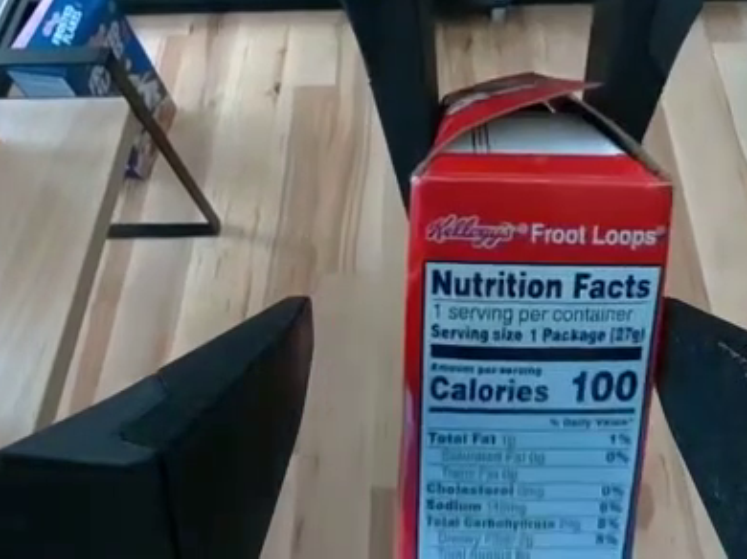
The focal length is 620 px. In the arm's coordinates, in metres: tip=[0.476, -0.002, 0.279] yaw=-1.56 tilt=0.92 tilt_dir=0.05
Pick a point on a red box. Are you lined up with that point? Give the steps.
Red box: pixel (539, 192)
Where the gripper would land if it went straight down: (488, 327)
Offset right in the picture ≈ 0.007 m
Offset up in the picture ≈ 0.008 m
Picture right, in the arm's axes = (cos(yaw), sin(yaw)) = (cos(-1.56), sin(-1.56)) = (0.011, -1.000)
Picture up, in the arm's axes = (-sin(yaw), cos(yaw)) = (1.000, 0.011)
Move = offset right × picture right + offset up × picture up = 0.007 × (0.011, -1.000) + 0.008 × (1.000, 0.011) = (0.008, -0.007) m
Target = tip + move = (0.476, -0.002) + (0.008, -0.007) = (0.484, -0.009) m
Length of the move = √(0.008² + (-0.007)²) = 0.011 m
Lined up (within 0.02 m)? 0.011 < 0.02, so yes
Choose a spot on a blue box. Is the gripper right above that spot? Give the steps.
Blue box: pixel (75, 20)
Where the gripper would land if it went straight down: (488, 327)
Offset right in the picture ≈ -0.241 m
Offset up in the picture ≈ 0.271 m
Picture right, in the arm's axes = (cos(yaw), sin(yaw)) = (cos(-1.56), sin(-1.56)) = (0.011, -1.000)
Picture up, in the arm's axes = (-sin(yaw), cos(yaw)) = (1.000, 0.011)
Move = offset right × picture right + offset up × picture up = -0.241 × (0.011, -1.000) + 0.271 × (1.000, 0.011) = (0.268, 0.244) m
Target = tip + move = (0.476, -0.002) + (0.268, 0.244) = (0.744, 0.242) m
Length of the move = √(0.268² + 0.244²) = 0.362 m
Lined up (within 0.02 m)? 0.362 ≥ 0.02, so no
